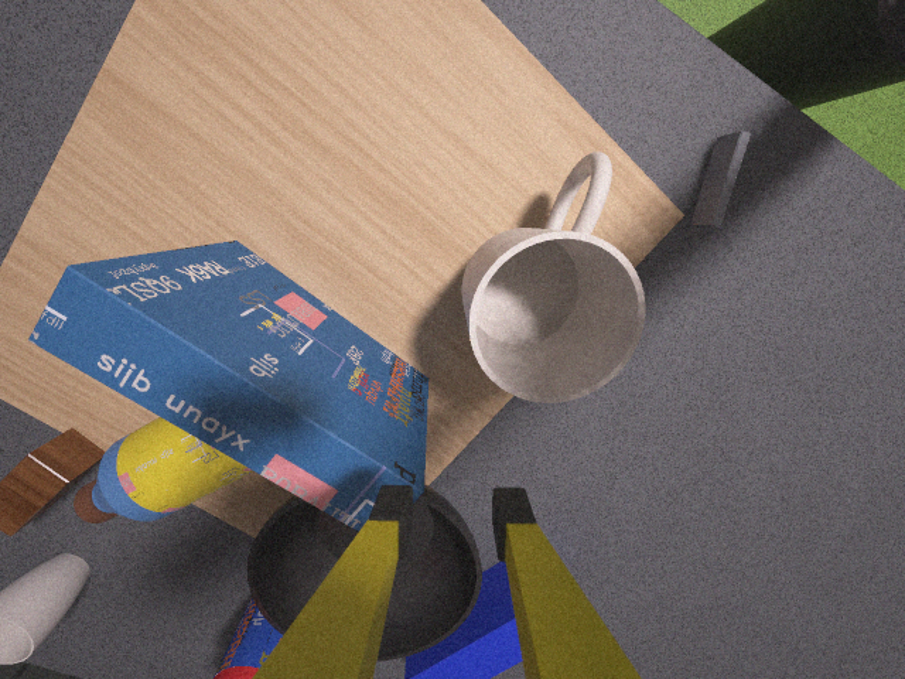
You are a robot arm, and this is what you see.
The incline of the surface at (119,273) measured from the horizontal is 90°.
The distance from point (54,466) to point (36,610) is 4.6 in.
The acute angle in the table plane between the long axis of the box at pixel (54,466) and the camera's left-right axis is 40°.
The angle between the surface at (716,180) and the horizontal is 90°.
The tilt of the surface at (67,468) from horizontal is 89°.
